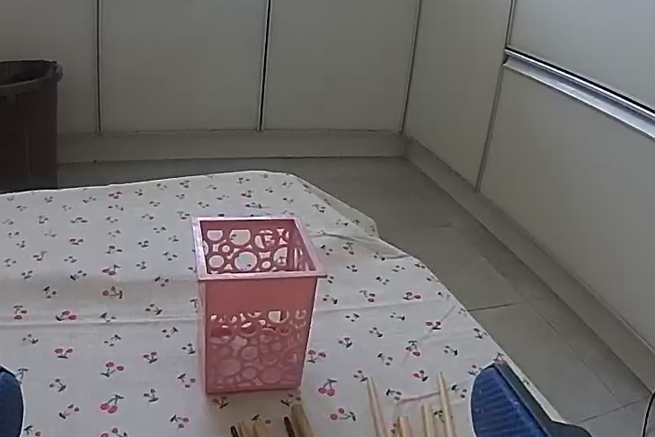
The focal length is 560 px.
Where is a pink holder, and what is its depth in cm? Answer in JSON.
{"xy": [259, 300], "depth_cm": 33.7}
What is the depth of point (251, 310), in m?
0.34
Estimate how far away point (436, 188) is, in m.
1.38
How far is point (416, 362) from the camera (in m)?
0.41
